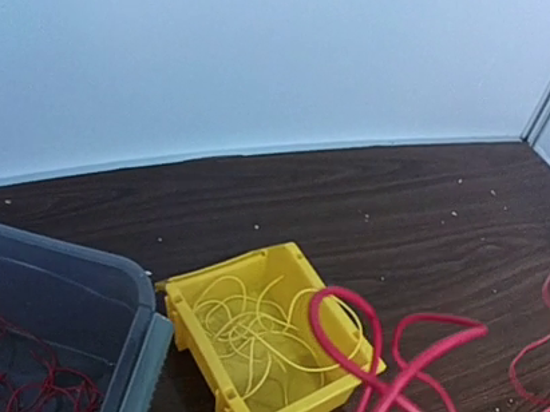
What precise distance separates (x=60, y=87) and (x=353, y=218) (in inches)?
15.57

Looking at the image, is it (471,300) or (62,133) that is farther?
(62,133)

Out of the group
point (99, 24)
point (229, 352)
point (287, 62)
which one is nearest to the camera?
point (229, 352)

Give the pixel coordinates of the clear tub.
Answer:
(18, 244)

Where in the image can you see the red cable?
[398, 384]

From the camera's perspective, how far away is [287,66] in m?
0.579

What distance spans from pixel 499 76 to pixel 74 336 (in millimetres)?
755

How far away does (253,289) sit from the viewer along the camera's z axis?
0.446 metres

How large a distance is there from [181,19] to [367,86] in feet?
0.958

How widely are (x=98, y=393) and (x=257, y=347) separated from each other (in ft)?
0.495

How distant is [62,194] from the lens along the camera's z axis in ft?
1.680

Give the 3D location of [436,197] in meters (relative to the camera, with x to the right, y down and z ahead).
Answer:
(0.231, -0.014, 0.615)

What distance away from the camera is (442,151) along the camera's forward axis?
713 millimetres

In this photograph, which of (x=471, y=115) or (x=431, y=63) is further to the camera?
(x=471, y=115)

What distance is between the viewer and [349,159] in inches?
25.53

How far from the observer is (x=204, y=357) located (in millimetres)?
311

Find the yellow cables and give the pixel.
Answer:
[265,329]

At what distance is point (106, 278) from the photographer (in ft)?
0.970

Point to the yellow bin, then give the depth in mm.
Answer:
(234, 397), 287 mm

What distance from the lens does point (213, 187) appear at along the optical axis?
558mm

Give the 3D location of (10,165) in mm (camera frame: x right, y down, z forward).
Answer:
(-353, -58, 530)
